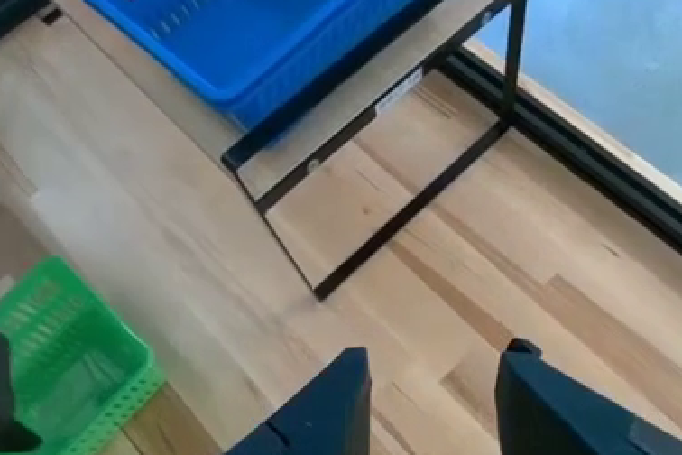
**Relative to the gripper's current aim, how far over and up or down is the green basket located at x=87, y=376 in millimetres? Roughly is fine.**
225 mm left and 163 mm down

**gripper has to go left to reach the blue basket located at x=248, y=15?**
yes

**Up-down offset from the TCP line to the blue basket located at x=248, y=15, per the wrist camera in millimetres? Roughly is fine.**
74 mm up

**how far do I still have to push forward to be even with the blue basket located at x=248, y=15
Give it in millimetres. Roughly is fine.**
258 mm

